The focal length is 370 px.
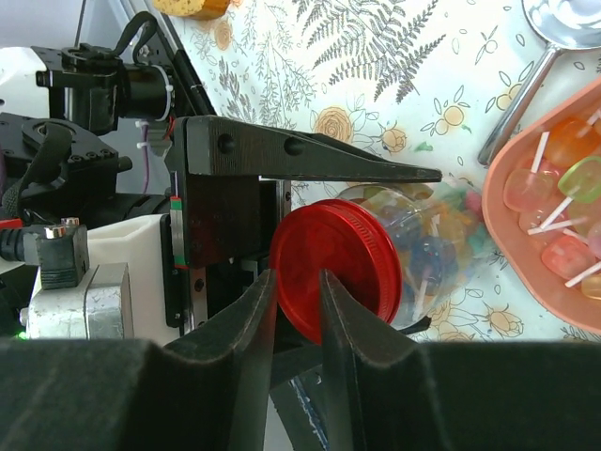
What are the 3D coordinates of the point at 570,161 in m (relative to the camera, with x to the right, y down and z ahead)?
(0.135, -0.034, 0.183)

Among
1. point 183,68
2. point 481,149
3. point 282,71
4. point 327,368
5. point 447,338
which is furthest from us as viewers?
point 183,68

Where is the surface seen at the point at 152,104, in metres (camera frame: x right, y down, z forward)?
(-0.172, -0.145, 0.426)

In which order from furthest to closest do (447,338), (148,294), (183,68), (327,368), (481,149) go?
(183,68)
(447,338)
(481,149)
(148,294)
(327,368)

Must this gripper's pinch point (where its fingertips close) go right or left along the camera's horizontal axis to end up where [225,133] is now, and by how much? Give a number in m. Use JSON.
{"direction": "left", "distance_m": 0.027}

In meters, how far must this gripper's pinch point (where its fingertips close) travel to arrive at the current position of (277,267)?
0.025

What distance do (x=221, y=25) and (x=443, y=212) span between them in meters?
0.315

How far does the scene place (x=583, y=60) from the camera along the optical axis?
18.2cm

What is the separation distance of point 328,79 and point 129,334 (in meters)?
0.246

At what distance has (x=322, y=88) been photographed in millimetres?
297

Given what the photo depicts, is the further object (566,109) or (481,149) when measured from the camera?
(481,149)

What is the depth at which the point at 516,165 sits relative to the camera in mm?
191

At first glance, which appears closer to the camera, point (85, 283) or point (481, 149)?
point (85, 283)

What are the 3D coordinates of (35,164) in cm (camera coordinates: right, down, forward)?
(-15.0, -3.7, 20.6)

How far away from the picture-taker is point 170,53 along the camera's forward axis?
1.456 ft

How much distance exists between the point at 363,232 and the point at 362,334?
0.214ft

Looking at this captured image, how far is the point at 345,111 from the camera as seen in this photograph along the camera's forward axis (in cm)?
28.6

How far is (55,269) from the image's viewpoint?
10.3 centimetres

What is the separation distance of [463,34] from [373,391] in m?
0.235

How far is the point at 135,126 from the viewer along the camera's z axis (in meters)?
0.555

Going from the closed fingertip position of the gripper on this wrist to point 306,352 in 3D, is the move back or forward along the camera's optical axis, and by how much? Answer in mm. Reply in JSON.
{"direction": "forward", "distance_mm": 32}

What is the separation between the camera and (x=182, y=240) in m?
0.149

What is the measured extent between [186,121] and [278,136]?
0.125ft

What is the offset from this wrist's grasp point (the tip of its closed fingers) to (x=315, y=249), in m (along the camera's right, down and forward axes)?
(0.008, -0.011, 0.011)

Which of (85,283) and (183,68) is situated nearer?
(85,283)

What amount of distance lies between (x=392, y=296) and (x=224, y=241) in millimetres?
77

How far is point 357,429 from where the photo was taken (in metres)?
0.064
